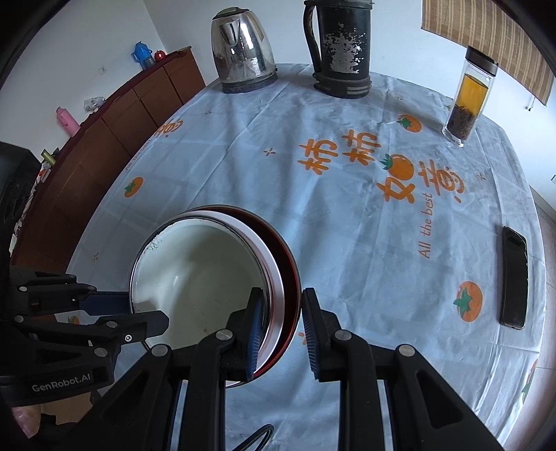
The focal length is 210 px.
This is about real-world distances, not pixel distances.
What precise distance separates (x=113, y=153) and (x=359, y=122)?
198.4cm

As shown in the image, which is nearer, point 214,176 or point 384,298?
point 384,298

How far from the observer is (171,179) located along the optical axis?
0.343m

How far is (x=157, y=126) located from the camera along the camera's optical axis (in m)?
1.664

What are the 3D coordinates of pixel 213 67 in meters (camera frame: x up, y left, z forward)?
(1.851, 0.717, 1.664)

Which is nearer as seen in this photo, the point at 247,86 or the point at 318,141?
the point at 318,141

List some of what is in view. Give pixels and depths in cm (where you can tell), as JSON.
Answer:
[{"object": "steel kettle", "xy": [243, 52]}, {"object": "black phone", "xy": [514, 278]}, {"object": "dark red bowl", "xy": [290, 274], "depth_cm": 12.1}, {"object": "dark worn jug", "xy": [342, 49]}]

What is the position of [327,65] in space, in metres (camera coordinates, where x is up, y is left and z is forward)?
(0.366, -0.099, 0.330)

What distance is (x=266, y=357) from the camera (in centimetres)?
10.7

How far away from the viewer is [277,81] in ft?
1.511

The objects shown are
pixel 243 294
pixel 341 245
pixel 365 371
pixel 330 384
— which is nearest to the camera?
pixel 365 371

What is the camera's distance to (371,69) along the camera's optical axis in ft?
1.449

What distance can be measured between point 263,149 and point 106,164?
1.854m

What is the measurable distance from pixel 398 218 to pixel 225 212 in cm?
21.9

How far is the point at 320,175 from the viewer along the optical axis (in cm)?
29.2

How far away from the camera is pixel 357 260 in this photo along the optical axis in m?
0.234

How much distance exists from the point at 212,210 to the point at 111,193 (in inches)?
16.76

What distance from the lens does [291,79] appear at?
0.452 metres
